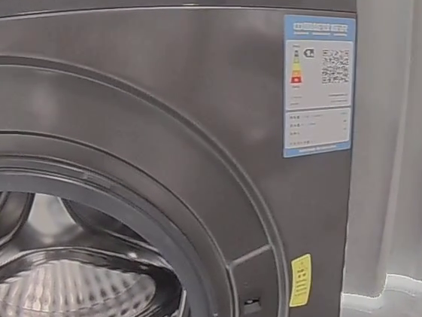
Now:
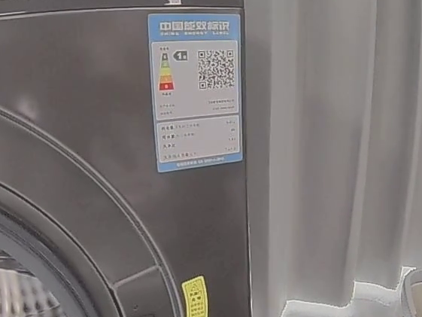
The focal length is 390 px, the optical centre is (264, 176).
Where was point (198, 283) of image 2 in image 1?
[305, 261]
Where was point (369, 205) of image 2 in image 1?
[402, 198]
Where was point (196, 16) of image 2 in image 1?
[322, 18]
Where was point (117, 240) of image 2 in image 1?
[240, 220]
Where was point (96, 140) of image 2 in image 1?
[234, 126]
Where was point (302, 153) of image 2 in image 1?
hidden
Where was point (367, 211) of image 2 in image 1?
[399, 205]
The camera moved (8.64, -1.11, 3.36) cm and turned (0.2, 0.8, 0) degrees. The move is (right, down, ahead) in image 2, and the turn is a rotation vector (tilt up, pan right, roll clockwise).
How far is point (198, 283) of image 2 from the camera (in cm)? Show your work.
Same point in image 1: (305, 261)
Lens distortion: small
Corrected for the turn = (305, 261) rotated by (-0.2, -0.8, 0) degrees = (300, 262)
Parallax in x = 300 - 198 = 102 px
Pixels from centre = 300 - 264 = 36 px
Depth = (focal length × move right - pixels from centre × move ahead) / parallax = (390 × 8.64 - 36 × 3.36) / 102 = (3369.6 - 120.96) / 102 = 3248.64 / 102 = 31.8 cm
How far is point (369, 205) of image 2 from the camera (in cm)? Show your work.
Same point in image 1: (402, 198)
Lens distortion: too large to triangulate
Depth ≈ 101.4 cm
